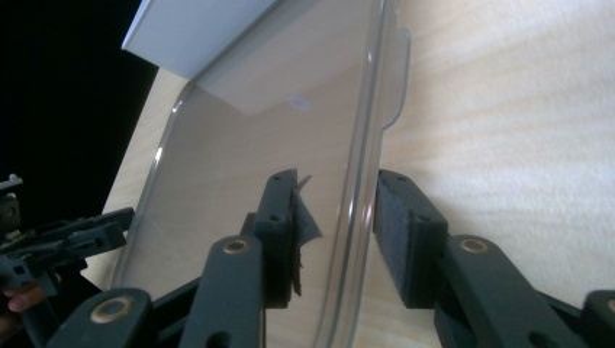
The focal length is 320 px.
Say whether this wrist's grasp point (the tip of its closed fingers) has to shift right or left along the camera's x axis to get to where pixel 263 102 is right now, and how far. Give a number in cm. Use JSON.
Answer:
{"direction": "left", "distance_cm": 4.0}

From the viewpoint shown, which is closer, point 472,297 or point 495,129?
point 472,297

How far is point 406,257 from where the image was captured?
0.072 metres

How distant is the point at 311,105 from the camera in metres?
0.182

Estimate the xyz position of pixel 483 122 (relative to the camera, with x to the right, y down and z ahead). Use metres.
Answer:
(0.059, -0.017, 0.105)

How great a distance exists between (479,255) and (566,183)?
4.3 centimetres

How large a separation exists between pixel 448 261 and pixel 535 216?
4.1cm

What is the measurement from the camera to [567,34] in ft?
0.319

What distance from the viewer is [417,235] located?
0.229 feet

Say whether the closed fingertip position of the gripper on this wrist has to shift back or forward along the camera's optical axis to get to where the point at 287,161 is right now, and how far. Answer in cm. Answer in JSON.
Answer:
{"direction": "forward", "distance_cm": 6.6}

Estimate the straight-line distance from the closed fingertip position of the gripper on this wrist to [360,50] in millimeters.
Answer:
93

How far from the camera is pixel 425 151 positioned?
0.313ft

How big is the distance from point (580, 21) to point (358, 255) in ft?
0.327

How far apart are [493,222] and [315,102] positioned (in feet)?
0.377

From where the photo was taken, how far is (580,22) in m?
0.096

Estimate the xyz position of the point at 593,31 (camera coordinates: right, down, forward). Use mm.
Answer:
(84, -42, 93)

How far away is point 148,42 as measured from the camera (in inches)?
12.36

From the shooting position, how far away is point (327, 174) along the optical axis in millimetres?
144

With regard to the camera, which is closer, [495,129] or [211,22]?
[495,129]

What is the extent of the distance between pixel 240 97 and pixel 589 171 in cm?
22.6

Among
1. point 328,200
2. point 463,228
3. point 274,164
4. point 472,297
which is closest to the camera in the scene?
point 472,297

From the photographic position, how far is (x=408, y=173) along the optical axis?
99mm

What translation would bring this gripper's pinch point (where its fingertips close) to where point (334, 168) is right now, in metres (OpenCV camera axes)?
(0.003, -0.009, 0.029)

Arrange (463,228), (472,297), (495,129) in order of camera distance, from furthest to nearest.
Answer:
1. (495,129)
2. (463,228)
3. (472,297)

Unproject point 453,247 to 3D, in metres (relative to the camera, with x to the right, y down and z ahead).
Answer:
(0.031, 0.016, 0.067)

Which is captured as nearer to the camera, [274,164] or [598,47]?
[598,47]

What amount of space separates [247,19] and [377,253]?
256mm
